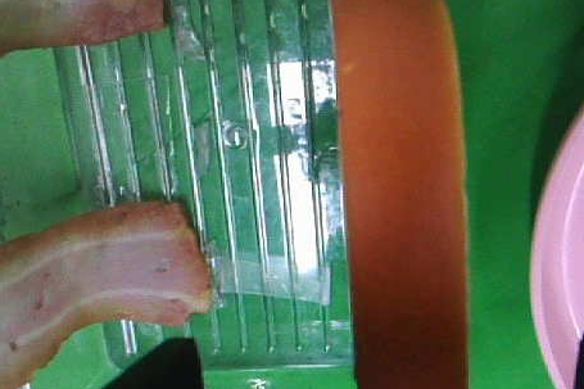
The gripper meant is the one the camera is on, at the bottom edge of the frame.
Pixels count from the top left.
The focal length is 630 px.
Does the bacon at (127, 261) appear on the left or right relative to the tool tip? Left!
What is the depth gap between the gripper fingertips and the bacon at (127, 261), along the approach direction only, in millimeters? Roughly 110 millimeters.
